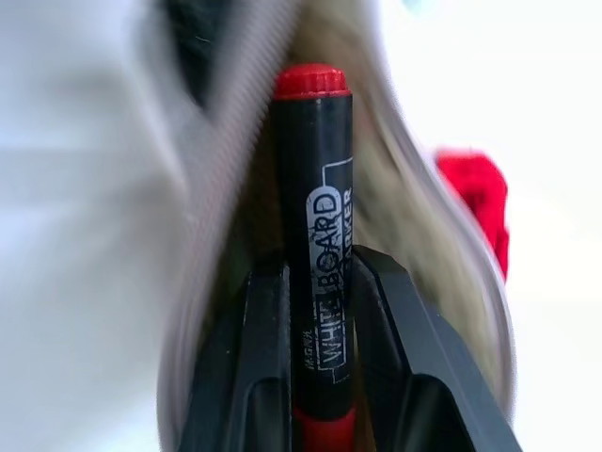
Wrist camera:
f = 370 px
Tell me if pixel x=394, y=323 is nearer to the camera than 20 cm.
Yes.

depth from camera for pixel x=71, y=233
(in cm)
Roughly 18.5 cm.

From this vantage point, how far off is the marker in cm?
8.4 cm.

